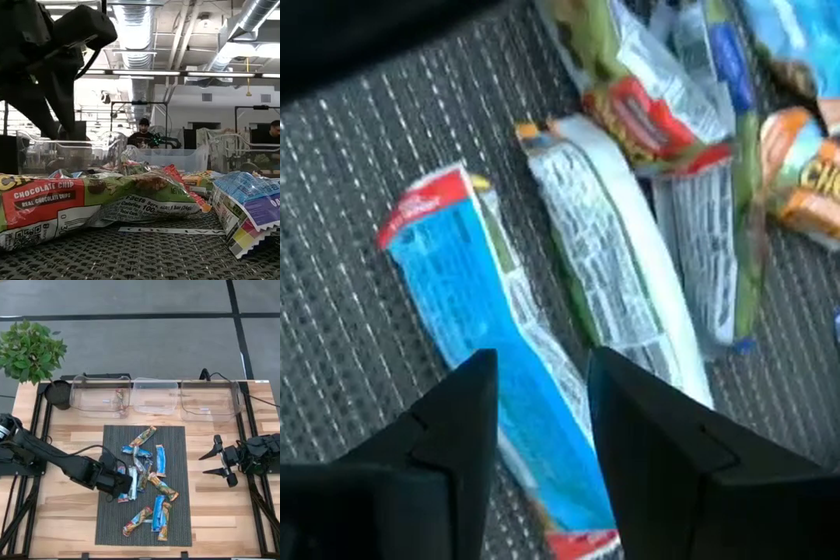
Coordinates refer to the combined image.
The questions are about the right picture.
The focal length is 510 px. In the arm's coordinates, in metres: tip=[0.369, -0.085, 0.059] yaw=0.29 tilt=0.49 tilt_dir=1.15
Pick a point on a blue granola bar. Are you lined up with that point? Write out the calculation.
Blue granola bar: at (484, 336)
Where the gripper would land: (470, 344)
Gap right in the image ≈ 0.000 m
Gap up in the image ≈ 0.003 m
Image right, in the arm's axes = (cos(yaw), sin(yaw)) = (cos(0.29), sin(0.29)) = (0.958, 0.286)
Image up, in the arm's axes = (-sin(yaw), cos(yaw)) = (-0.286, 0.958)
Move = gap right × image right + gap up × image up = 0.000 × (0.958, 0.286) + 0.003 × (-0.286, 0.958) = (-0.001, 0.003) m
New position = tip + move = (0.369, -0.085) + (-0.001, 0.003) = (0.368, -0.082) m
Length of the move = √((-0.001)² + 0.003²) = 0.003 m
Lined up (within 0.02 m)? 0.003 < 0.02, so yes
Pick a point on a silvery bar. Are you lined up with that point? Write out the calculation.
Silvery bar: at (611, 255)
Where the gripper would land: (470, 344)
Gap right in the image ≈ 0.042 m
Gap up in the image ≈ 0.029 m
Image right, in the arm's axes = (cos(yaw), sin(yaw)) = (cos(0.29), sin(0.29)) = (0.958, 0.286)
Image up, in the arm's axes = (-sin(yaw), cos(yaw)) = (-0.286, 0.958)
Move = gap right × image right + gap up × image up = 0.042 × (0.958, 0.286) + 0.029 × (-0.286, 0.958) = (0.032, 0.040) m
New position = tip + move = (0.369, -0.085) + (0.032, 0.040) = (0.401, -0.045) m
Length of the move = √(0.032² + 0.040²) = 0.051 m
Lined up (within 0.02 m)? 0.051 ≥ 0.02, so no
